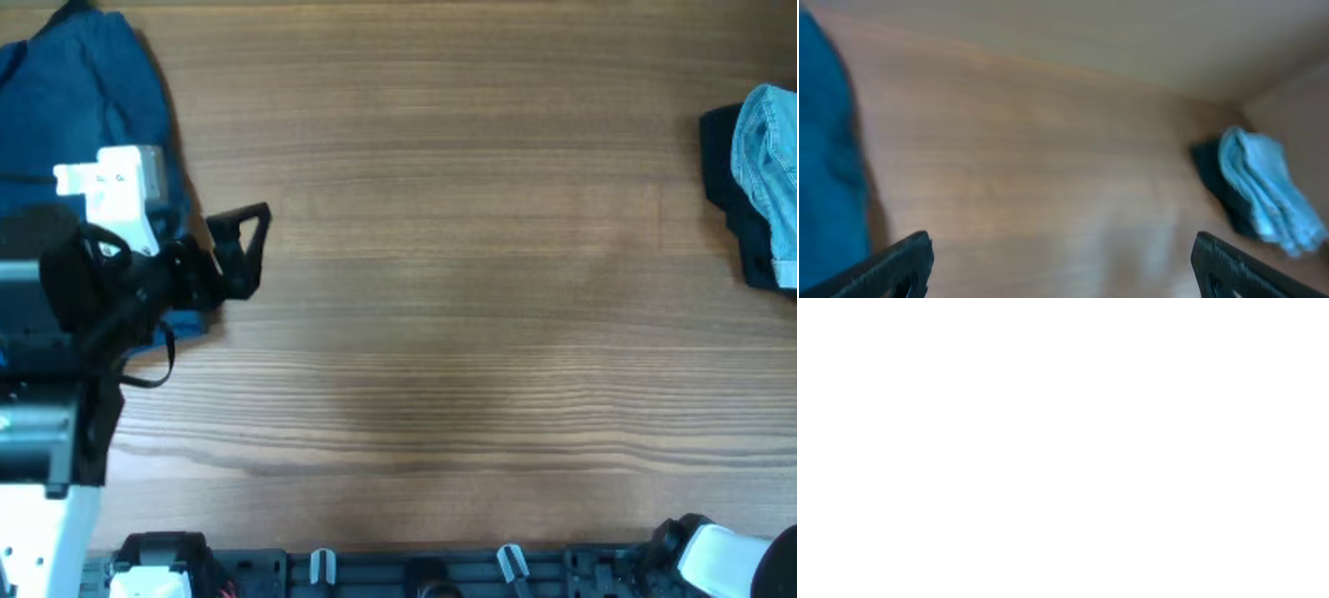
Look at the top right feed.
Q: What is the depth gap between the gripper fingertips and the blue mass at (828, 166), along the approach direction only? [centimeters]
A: 17.1 cm.
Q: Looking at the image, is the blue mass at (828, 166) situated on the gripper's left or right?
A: Left.
